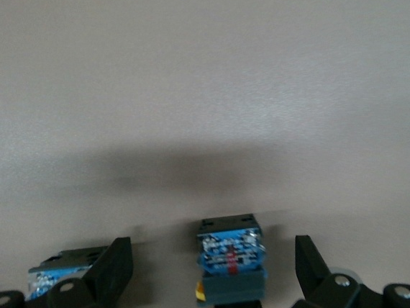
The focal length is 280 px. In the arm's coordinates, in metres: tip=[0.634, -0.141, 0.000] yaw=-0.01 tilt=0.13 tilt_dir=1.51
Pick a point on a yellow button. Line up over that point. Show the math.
Yellow button: pixel (201, 292)
Going straight down, the gripper lands at: (213, 241)
Gap right in the picture ≈ -0.006 m
Gap up in the picture ≈ -0.022 m
Picture right, in the arm's axes = (cos(yaw), sin(yaw)) = (cos(-0.01), sin(-0.01)) = (1.000, -0.010)
Picture up, in the arm's axes = (-sin(yaw), cos(yaw)) = (0.010, 1.000)
Move = gap right × picture right + gap up × picture up = -0.006 × (1.000, -0.010) + (-0.022) × (0.010, 1.000) = (-0.006, -0.022) m
New position = tip + move = (0.634, -0.141) + (-0.006, -0.022) = (0.628, -0.163) m
Length of the move = √((-0.006)² + (-0.022)²) = 0.023 m
Lined up before moving (within 0.02 m)? 0.023 ≥ 0.02, so no
